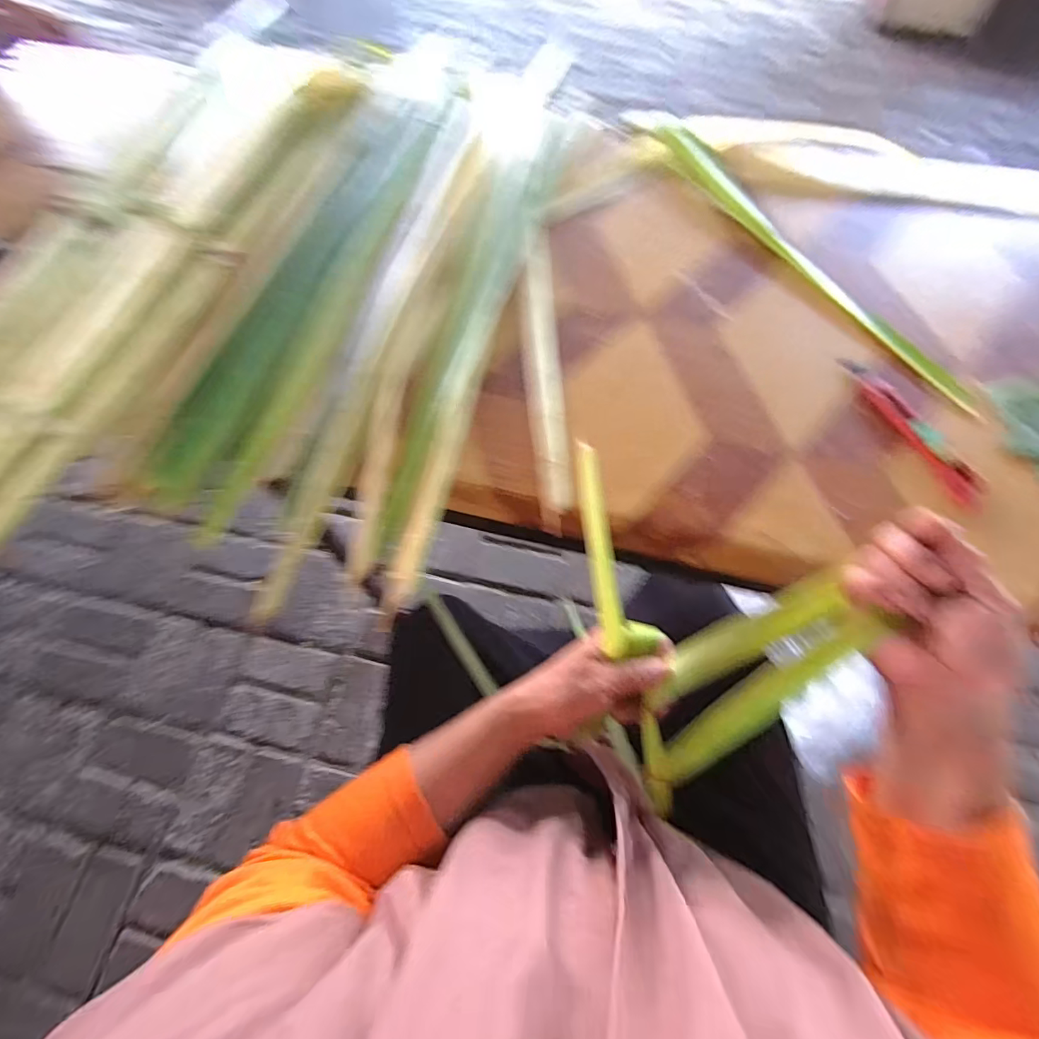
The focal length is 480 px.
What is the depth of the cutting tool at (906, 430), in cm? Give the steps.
Edges: (844, 359), (976, 500)
Actual span across the line of sight ~ 17.8 cm
Span in the image = sqrt((976 - 844)**2 + (500 - 359)**2) = 193 px
Depth = focal length * actual span / span in the image = 480 * 17.8 / 193 = 44.3 cm
